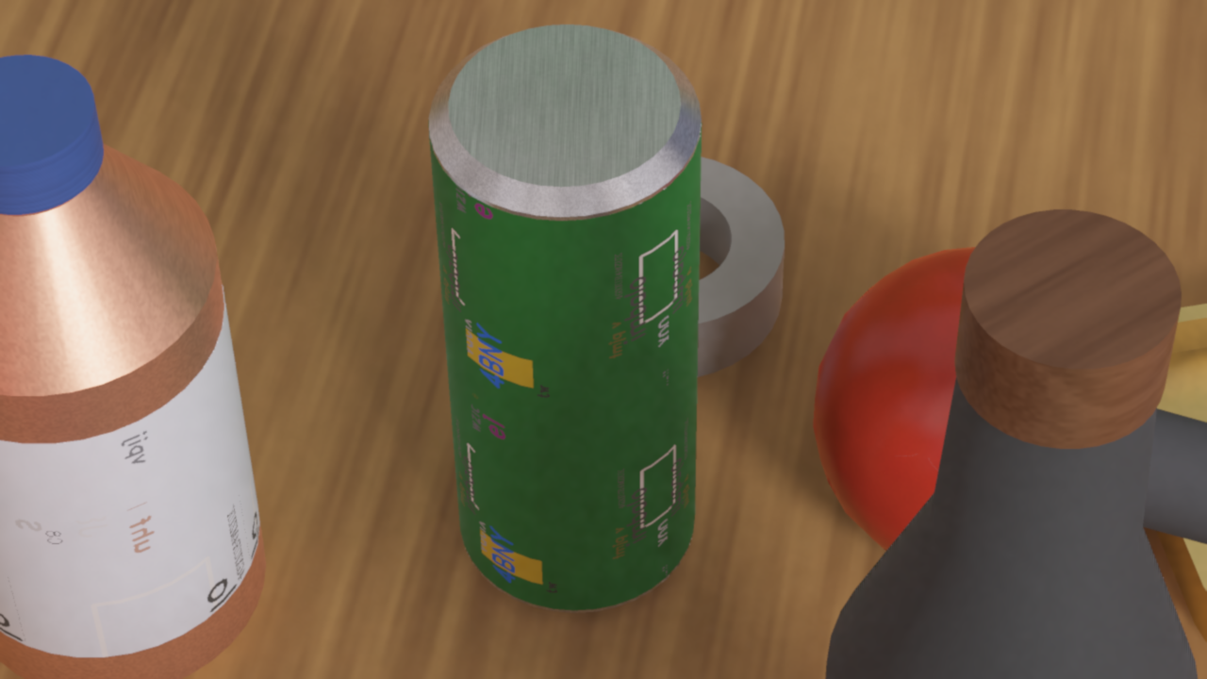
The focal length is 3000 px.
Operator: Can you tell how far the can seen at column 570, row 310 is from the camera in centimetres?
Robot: 58.5
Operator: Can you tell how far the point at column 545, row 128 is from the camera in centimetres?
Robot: 57.5
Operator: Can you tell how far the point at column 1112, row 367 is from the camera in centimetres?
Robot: 40.6
